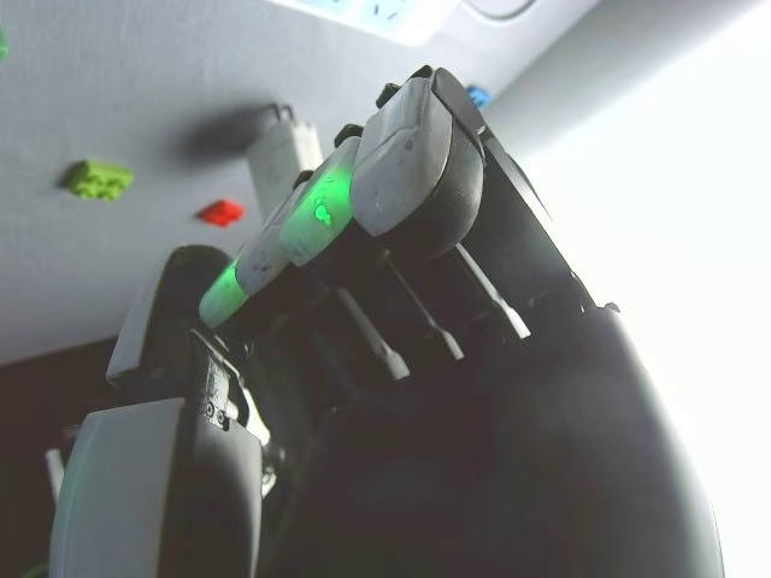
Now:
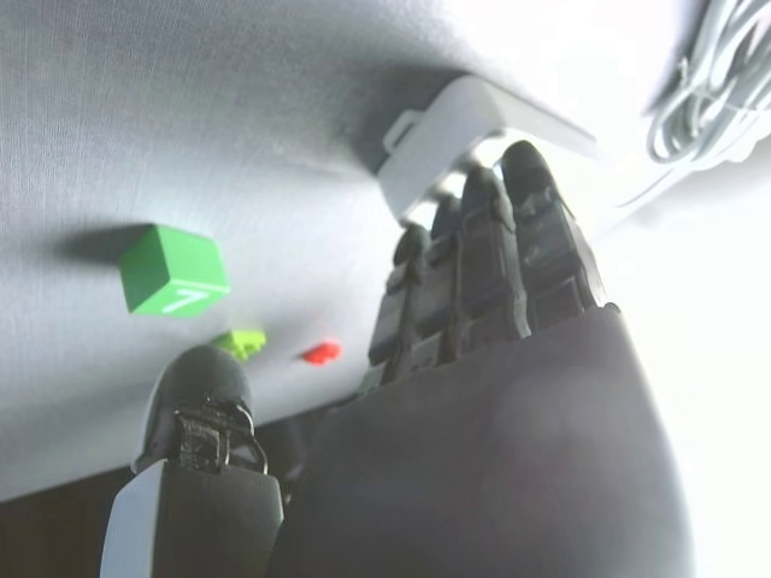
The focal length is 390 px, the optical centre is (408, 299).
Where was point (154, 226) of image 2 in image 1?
out of view
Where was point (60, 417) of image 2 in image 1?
out of view
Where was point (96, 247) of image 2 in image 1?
out of view
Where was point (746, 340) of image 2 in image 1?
[656, 198]
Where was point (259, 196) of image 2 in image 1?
out of view
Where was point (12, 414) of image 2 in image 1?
out of view
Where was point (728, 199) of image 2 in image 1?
[640, 43]
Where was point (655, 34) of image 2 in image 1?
out of view
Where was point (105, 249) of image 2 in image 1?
out of view
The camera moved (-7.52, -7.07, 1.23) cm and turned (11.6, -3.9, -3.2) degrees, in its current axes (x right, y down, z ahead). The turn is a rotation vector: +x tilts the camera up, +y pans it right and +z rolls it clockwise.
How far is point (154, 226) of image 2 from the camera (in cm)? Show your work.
In image 1: out of view, so can't triangulate
Depth ≈ 16.3 cm
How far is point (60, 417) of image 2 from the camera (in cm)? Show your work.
In image 1: out of view, so can't triangulate
Depth ≈ 30.6 cm
